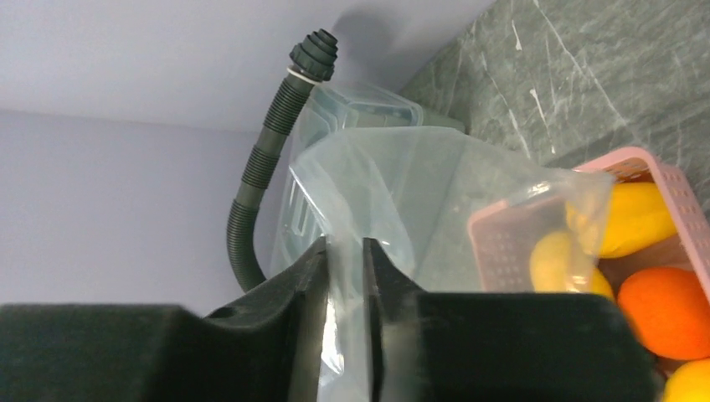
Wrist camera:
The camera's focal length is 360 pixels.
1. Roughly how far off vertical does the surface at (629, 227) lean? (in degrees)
68°.
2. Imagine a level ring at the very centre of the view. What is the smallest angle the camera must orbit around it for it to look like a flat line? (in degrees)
30°.
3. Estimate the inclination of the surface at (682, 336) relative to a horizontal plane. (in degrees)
31°.
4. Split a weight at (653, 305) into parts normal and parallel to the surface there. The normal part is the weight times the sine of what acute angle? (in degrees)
83°.
